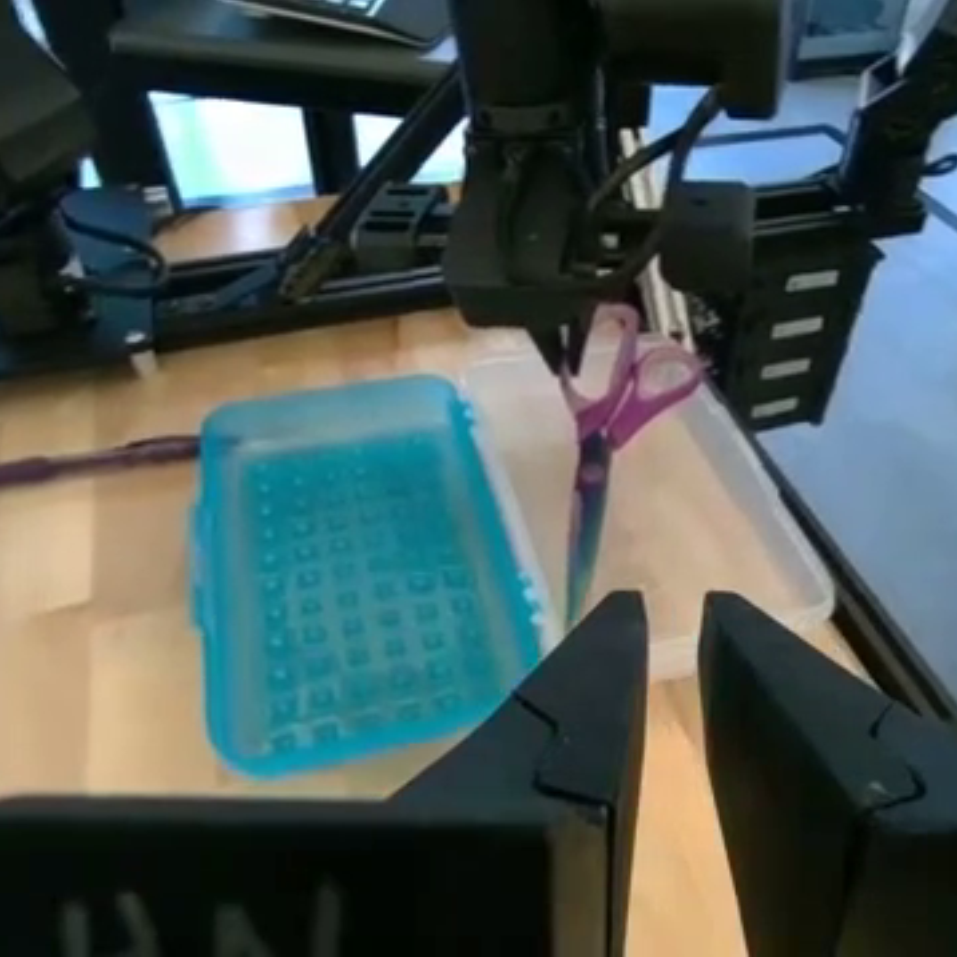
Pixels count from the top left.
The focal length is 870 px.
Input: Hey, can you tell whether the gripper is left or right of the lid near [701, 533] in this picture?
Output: left
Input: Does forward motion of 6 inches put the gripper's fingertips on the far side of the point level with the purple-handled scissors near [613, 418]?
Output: no
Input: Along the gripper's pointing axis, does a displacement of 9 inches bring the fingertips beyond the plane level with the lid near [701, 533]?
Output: no
